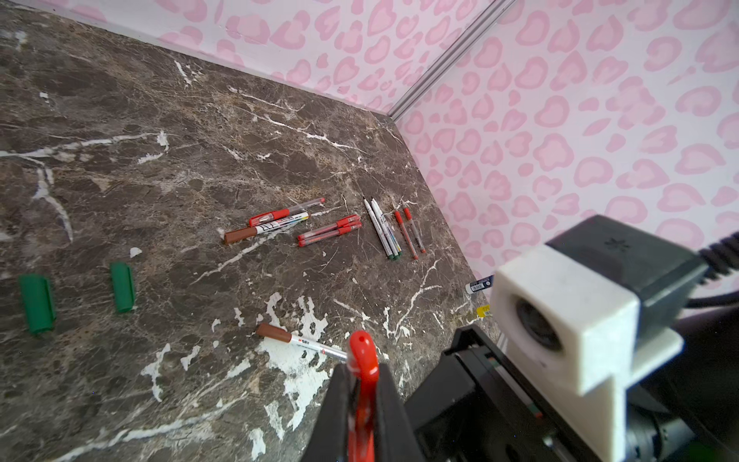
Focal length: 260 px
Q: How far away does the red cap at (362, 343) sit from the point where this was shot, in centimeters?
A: 8.5 centimeters
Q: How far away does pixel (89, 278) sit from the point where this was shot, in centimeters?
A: 22.5 centimeters
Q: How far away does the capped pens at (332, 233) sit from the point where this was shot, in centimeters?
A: 43.9 centimeters
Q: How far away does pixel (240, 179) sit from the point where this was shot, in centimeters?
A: 37.1 centimeters
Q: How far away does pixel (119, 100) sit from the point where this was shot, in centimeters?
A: 30.5 centimeters
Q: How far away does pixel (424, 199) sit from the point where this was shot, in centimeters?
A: 76.2 centimeters
